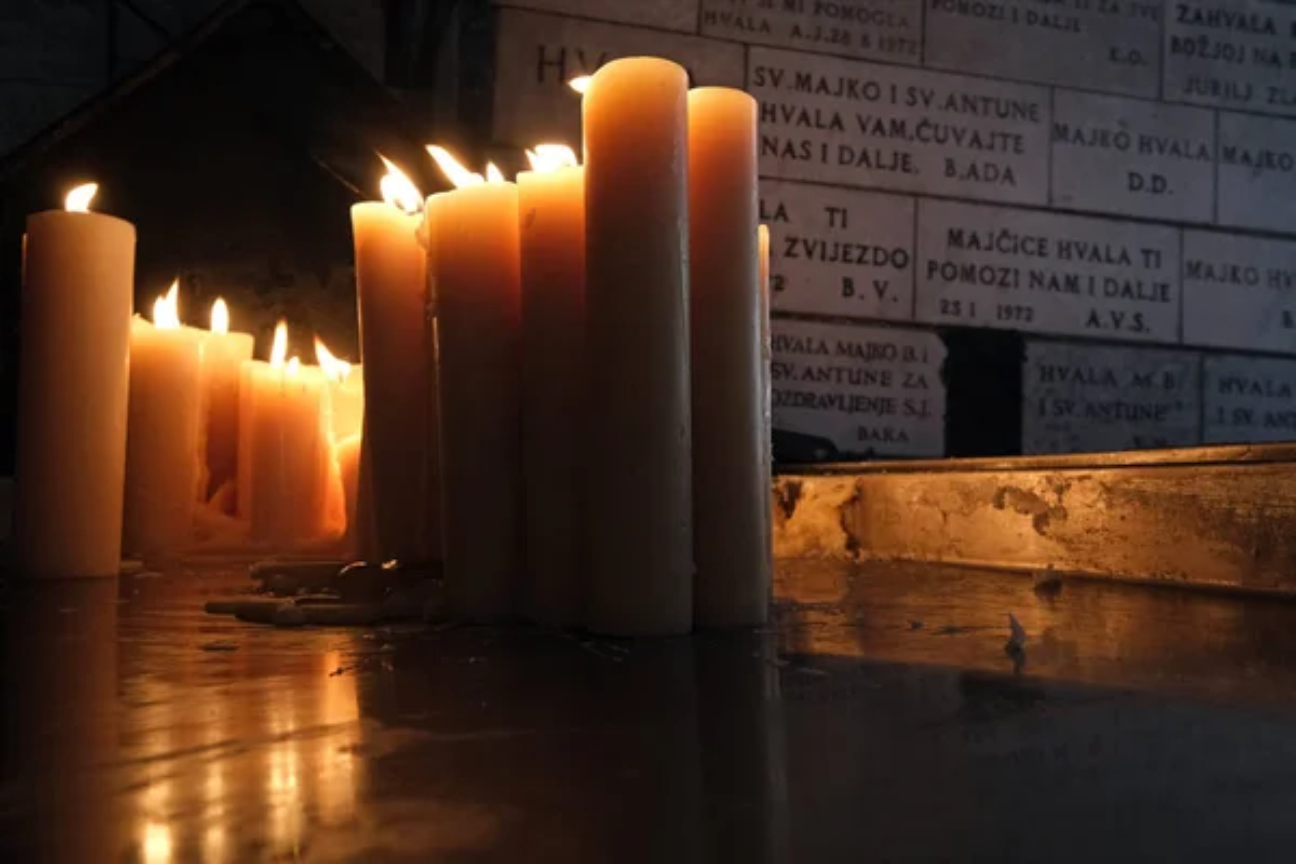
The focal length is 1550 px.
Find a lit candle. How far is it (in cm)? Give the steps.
Pixel: (636, 353)
Endpoints: (636, 59), (640, 633)
Size in the image = √((640 − 636)² + (633 − 59)²) = 574 px
Real size ≈ 23.1 cm
Depth = focal length × real size / size in the image = 1550 × 23.1 / 574 = 62.4 cm
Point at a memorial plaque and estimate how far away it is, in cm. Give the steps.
Pixel: (899, 128)
Endpoints: (748, 87), (1046, 152)
Size in the image = √((1046 − 748)² + (152 − 87)²) = 305 px
Real size ≈ 31.5 cm
Depth = focal length × real size / size in the image = 1550 × 31.5 / 305 = 160.1 cm
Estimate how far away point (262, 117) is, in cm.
137.4
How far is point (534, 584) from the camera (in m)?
0.66
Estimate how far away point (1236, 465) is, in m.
0.85
